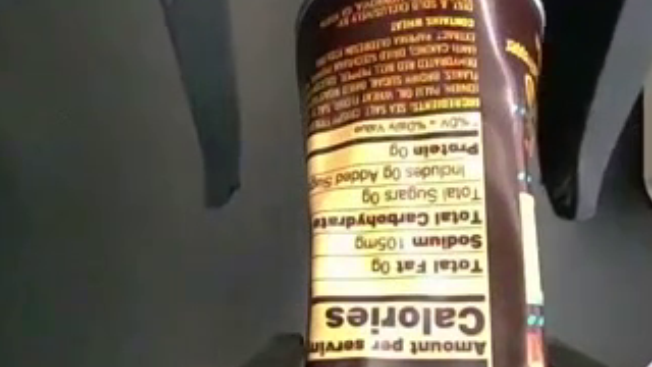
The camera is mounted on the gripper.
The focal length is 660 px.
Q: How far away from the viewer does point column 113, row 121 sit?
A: Somewhere near 36.0 centimeters.
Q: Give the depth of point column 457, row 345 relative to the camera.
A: 8.9 centimeters, roughly.
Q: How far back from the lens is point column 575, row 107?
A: Depth: 13.7 centimeters.
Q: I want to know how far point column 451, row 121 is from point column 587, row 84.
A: Around 4.6 centimeters.
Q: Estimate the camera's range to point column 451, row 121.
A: Close to 10.5 centimeters.
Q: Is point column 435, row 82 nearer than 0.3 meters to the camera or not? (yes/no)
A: yes
